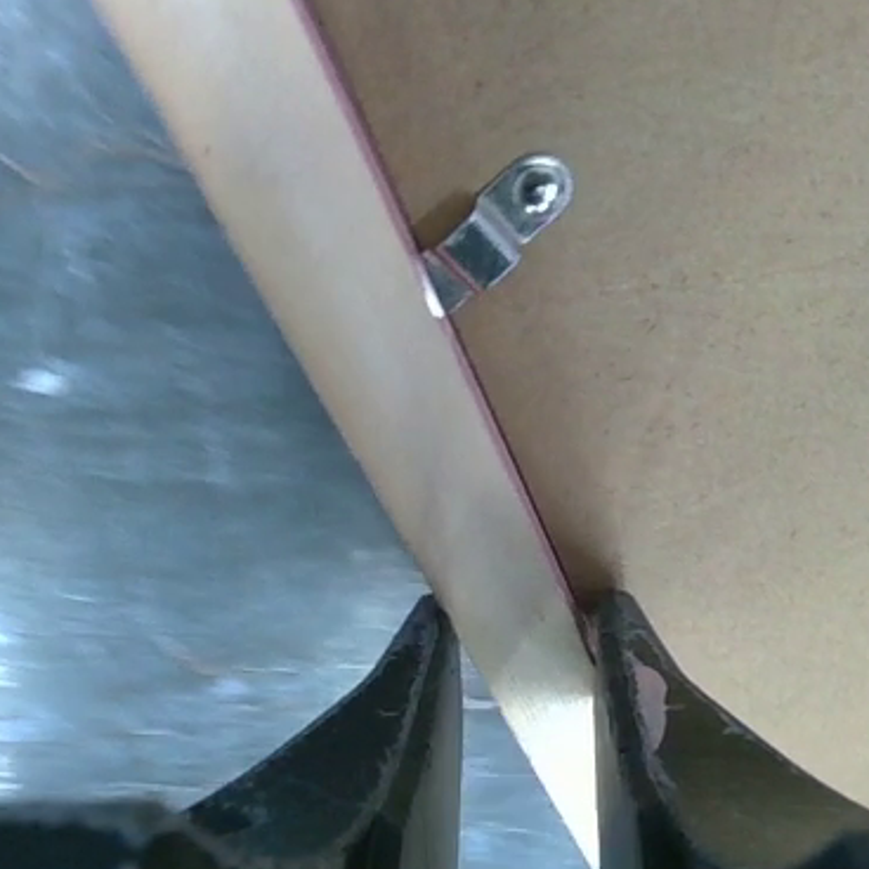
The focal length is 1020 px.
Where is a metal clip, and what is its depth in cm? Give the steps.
Position in the image: (515, 206)
Edges: (428, 301), (560, 163)
Size in the image = sqrt((560 - 428)^2 + (301 - 163)^2) = 191 px
Actual size ≈ 2.2 cm
Distance from the camera = focal length * actual size / size in the image = 1020 * 2.2 / 191 = 11.7 cm
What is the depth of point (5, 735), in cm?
15.8
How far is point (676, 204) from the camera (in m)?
0.122
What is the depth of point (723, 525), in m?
0.153
